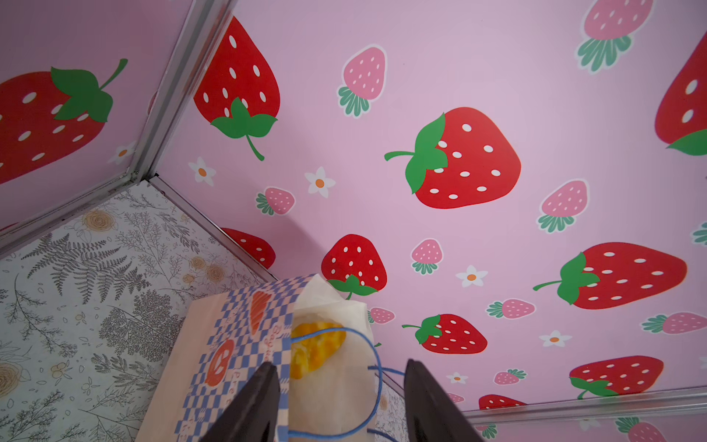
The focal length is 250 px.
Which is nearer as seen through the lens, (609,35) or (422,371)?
(422,371)

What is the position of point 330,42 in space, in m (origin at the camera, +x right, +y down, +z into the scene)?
(-0.022, -0.253, 0.358)

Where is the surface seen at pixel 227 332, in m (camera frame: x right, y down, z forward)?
(-0.153, 0.125, 0.321)

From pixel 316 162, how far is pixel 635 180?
49.8 cm

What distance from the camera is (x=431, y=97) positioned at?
14.41 inches

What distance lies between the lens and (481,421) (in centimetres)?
77.6

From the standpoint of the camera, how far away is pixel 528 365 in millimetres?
630

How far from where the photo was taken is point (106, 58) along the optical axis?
0.992ft

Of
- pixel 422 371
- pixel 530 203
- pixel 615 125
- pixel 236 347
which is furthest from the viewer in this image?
pixel 530 203

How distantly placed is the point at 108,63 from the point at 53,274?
0.987ft

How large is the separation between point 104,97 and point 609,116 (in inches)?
27.29

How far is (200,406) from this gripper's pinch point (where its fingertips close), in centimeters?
28.4

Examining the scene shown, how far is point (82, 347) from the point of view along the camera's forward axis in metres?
0.36

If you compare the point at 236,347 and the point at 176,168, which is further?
the point at 176,168

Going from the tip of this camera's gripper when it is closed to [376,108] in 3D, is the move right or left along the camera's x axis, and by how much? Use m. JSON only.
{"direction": "right", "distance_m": 0.049}

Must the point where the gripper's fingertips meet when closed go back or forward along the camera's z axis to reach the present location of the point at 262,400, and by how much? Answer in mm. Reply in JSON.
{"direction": "back", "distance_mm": 21}

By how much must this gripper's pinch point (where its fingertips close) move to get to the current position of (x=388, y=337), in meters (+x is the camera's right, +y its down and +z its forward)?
(0.121, 0.235, 0.601)

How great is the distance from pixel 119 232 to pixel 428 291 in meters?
0.63

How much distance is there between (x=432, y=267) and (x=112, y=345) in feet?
1.90

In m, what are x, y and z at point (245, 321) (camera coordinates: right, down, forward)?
(-0.124, 0.107, 0.308)

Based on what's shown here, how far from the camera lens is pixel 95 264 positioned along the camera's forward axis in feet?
1.34

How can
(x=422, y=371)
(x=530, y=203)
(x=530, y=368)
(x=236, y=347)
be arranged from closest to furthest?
(x=422, y=371) → (x=236, y=347) → (x=530, y=203) → (x=530, y=368)

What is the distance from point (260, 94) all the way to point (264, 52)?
59 mm

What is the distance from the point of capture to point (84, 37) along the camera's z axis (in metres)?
0.26

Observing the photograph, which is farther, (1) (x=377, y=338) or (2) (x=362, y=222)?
(1) (x=377, y=338)

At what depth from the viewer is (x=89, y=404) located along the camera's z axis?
34.0 centimetres

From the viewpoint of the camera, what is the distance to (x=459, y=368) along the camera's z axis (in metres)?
0.70
